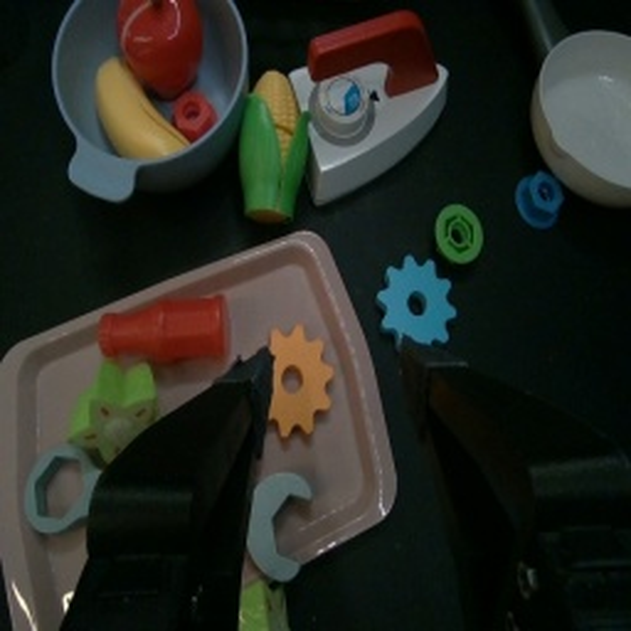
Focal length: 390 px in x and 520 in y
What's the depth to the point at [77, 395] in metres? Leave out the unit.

0.246

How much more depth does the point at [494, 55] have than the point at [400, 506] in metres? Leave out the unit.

0.103

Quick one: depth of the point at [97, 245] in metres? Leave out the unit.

0.274

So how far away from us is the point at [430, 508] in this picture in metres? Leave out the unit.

0.244

